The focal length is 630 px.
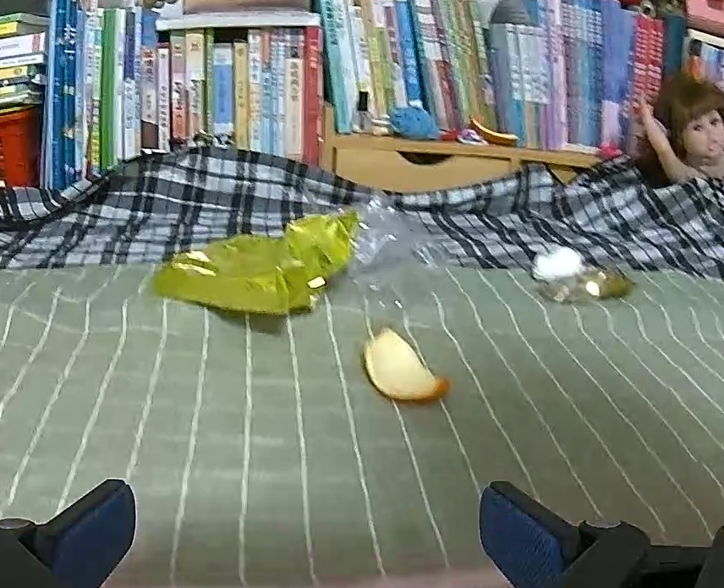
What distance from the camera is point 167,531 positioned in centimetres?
27.0

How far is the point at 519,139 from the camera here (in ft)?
2.74

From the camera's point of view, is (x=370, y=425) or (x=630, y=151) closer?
(x=370, y=425)

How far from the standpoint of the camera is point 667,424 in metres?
0.38

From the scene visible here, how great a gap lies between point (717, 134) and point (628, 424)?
0.54m

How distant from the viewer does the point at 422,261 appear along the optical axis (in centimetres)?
56.2

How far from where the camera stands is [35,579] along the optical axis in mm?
72

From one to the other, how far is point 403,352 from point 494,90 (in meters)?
0.57

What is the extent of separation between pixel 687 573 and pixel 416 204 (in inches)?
28.44

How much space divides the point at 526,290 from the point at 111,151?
0.53m

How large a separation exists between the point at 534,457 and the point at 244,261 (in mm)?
250

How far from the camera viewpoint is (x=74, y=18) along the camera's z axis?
659mm

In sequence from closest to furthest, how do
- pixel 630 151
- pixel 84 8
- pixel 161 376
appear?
pixel 161 376, pixel 84 8, pixel 630 151

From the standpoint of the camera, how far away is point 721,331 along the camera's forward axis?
521 millimetres

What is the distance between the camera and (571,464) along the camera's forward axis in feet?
1.11

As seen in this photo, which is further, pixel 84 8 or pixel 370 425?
pixel 84 8

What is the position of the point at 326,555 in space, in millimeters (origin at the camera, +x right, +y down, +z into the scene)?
(-15, 117, 267)

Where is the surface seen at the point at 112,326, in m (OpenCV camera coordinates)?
(-0.183, 0.023, 0.441)

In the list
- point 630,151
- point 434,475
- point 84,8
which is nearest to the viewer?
point 434,475

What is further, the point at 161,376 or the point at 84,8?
the point at 84,8

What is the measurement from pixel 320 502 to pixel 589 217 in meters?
0.64

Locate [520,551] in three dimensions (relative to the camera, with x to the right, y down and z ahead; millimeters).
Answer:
(33, 52, 120)

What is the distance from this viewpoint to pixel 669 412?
1.297ft
